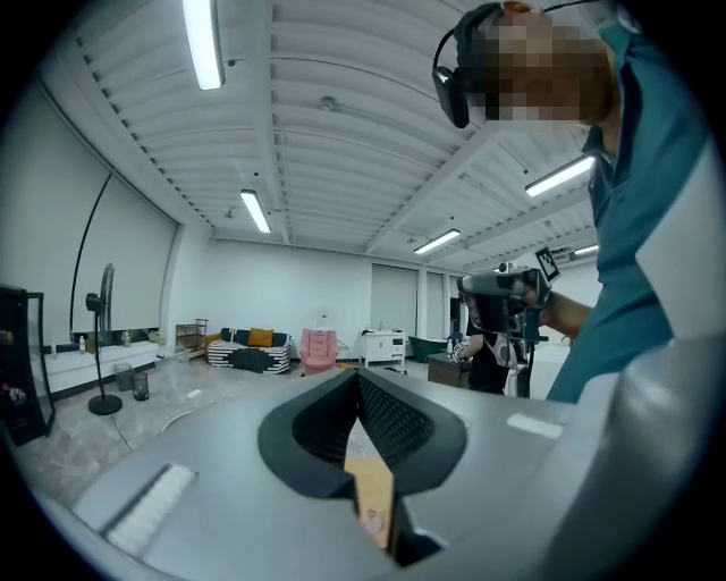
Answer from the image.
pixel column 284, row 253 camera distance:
382 cm
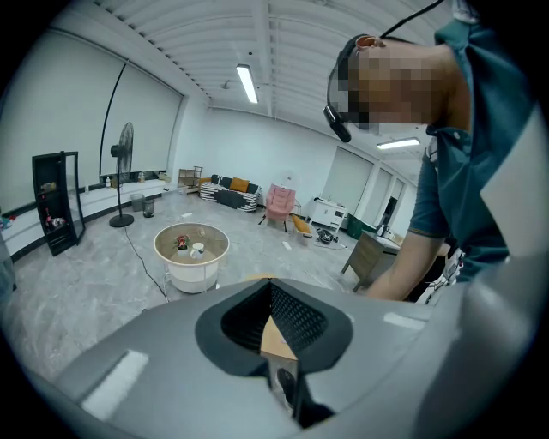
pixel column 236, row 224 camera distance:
248 cm
